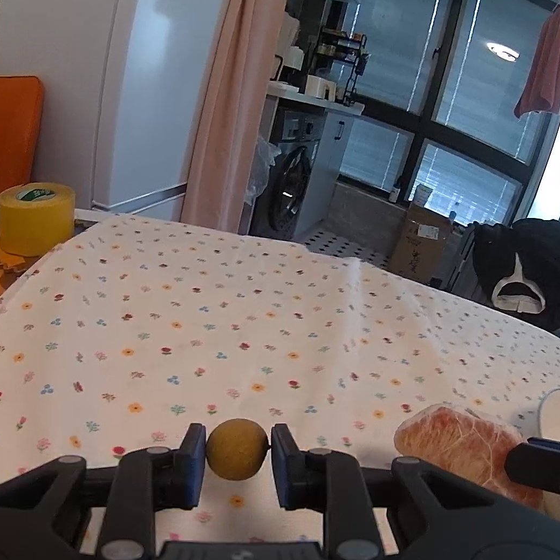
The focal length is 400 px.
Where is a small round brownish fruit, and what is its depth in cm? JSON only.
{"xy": [236, 450], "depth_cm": 13.7}
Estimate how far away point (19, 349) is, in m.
0.223
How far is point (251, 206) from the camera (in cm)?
150.7
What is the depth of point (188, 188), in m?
1.078
